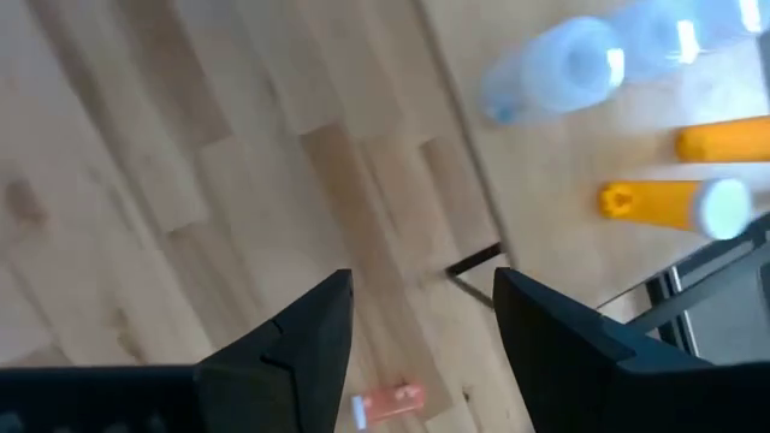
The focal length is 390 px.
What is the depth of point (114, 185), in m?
0.287
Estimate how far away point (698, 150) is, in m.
0.218
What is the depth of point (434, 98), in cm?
34.2
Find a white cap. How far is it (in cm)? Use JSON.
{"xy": [723, 209], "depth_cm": 16.8}
